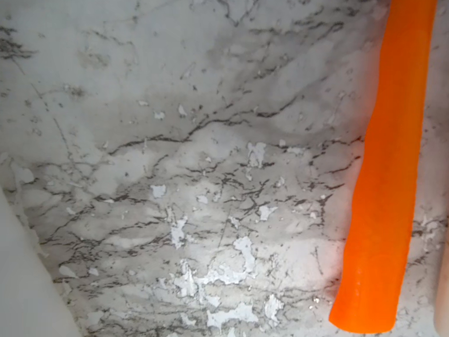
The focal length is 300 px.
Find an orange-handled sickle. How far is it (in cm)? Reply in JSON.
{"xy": [385, 191], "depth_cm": 12.1}
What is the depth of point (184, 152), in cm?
13.3
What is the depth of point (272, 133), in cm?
13.0
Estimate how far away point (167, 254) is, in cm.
14.8
